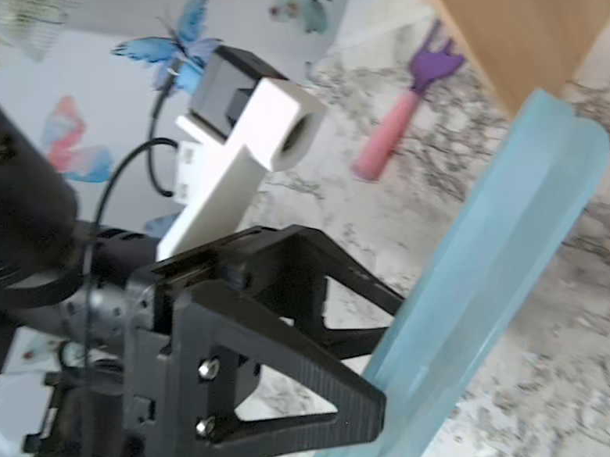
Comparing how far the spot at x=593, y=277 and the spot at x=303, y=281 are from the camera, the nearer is the spot at x=303, y=281.
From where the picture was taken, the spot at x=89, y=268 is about 22.9 cm away.
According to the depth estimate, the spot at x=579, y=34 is 42.1 cm from the camera.
